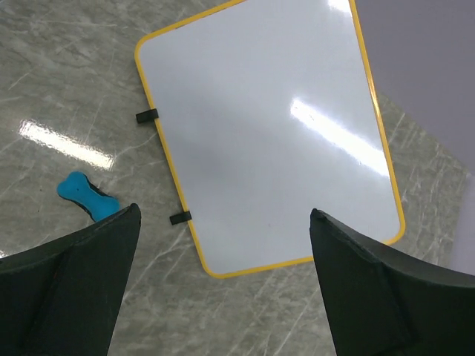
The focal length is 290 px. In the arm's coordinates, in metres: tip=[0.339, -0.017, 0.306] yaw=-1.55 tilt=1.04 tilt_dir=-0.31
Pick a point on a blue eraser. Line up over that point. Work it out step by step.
Blue eraser: pixel (76, 189)
Spot straight below the gripper: (130, 204)
Gap right in the image ~ -0.067 m
Gap up in the image ~ 0.018 m
Image right, in the arm's axes = (cos(yaw), sin(yaw)) = (cos(-1.55), sin(-1.55)) = (0.021, -1.000)
Image up, in the arm's axes = (-sin(yaw), cos(yaw)) = (1.000, 0.021)
Move = gap right * image right + gap up * image up = -0.067 * (0.021, -1.000) + 0.018 * (1.000, 0.021) = (0.017, 0.067) m
Target = tip + move = (0.339, -0.017) + (0.017, 0.067) = (0.356, 0.050) m
Length of the move = sqrt(0.017**2 + 0.067**2) = 0.069 m
Lined up to begin with (within 0.02 m)? 0.069 >= 0.02, so no
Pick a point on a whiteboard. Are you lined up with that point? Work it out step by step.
Whiteboard: pixel (260, 87)
Spot straight below the gripper: (130, 204)
Gap right in the image ~ 0.118 m
Gap up in the image ~ 0.143 m
Image right, in the arm's axes = (cos(yaw), sin(yaw)) = (cos(-1.55), sin(-1.55)) = (0.021, -1.000)
Image up, in the arm's axes = (-sin(yaw), cos(yaw)) = (1.000, 0.021)
Move = gap right * image right + gap up * image up = 0.118 * (0.021, -1.000) + 0.143 * (1.000, 0.021) = (0.145, -0.115) m
Target = tip + move = (0.339, -0.017) + (0.145, -0.115) = (0.484, -0.132) m
Length of the move = sqrt(0.145**2 + (-0.115)**2) = 0.185 m
Lined up (within 0.02 m)? 0.185 >= 0.02, so no
